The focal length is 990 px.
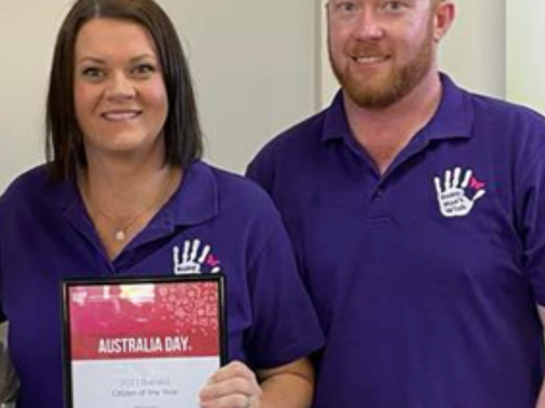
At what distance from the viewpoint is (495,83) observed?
2.59 m

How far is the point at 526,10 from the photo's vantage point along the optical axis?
244 cm

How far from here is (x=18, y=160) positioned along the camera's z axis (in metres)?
3.41

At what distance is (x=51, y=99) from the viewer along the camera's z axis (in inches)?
72.9

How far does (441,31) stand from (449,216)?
381mm

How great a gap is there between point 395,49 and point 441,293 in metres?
0.47

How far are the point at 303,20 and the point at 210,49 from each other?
1.53ft

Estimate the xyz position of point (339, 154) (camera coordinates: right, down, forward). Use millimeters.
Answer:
(132, -97, 1967)

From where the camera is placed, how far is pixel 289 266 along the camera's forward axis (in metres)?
1.81

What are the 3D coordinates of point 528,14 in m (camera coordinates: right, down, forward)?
(0.62, -0.46, 2.45)

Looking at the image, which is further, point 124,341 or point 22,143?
point 22,143

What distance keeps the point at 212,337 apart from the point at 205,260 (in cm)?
17

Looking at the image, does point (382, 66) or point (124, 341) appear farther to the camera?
point (382, 66)

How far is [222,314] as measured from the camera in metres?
1.63

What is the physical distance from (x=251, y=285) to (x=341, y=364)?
25 cm

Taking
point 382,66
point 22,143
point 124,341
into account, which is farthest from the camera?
point 22,143

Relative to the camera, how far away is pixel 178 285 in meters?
1.62

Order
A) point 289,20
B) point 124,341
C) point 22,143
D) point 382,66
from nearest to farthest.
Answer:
point 124,341
point 382,66
point 289,20
point 22,143

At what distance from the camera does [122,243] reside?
176 cm

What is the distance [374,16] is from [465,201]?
1.29ft

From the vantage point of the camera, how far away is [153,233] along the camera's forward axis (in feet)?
5.69

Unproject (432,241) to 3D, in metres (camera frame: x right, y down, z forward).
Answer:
(0.29, 0.07, 1.84)

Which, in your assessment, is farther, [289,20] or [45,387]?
[289,20]
